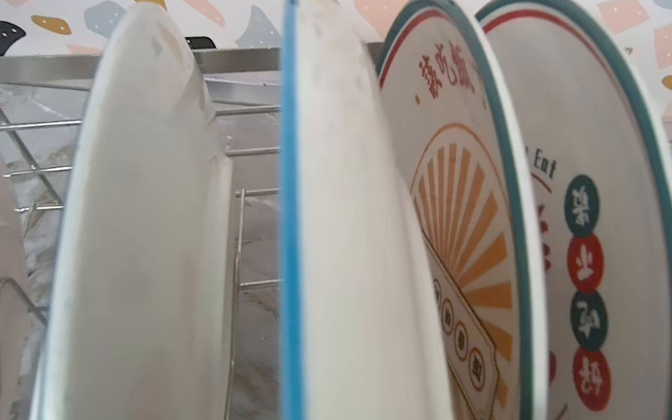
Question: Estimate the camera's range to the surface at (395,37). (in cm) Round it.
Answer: I'd estimate 19 cm.

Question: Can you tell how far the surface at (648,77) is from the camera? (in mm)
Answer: Approximately 356 mm.

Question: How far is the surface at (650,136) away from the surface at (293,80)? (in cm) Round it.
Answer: Somewhere around 8 cm.

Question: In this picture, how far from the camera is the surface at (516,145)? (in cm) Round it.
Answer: Looks like 10 cm.

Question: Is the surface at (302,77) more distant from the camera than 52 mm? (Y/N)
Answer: Y

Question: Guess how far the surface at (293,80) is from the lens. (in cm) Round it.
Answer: The surface at (293,80) sits about 8 cm away.

